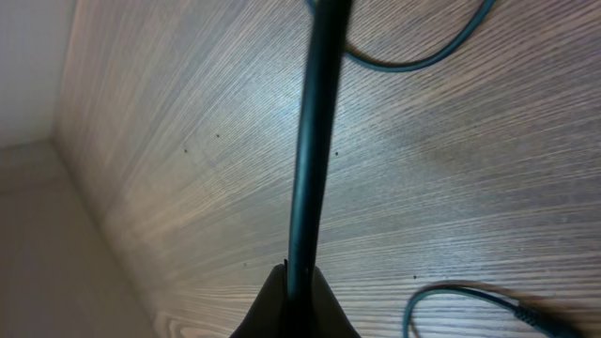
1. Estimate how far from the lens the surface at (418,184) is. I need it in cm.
Roughly 22.9 cm from the viewpoint.
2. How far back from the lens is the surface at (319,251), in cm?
About 32.1 cm.
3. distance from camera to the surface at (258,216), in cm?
36.7 cm from the camera.
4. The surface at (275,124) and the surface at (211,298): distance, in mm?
Around 383 mm, point to point.
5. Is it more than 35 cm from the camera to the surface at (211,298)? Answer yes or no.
yes
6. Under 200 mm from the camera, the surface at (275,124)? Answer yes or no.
no
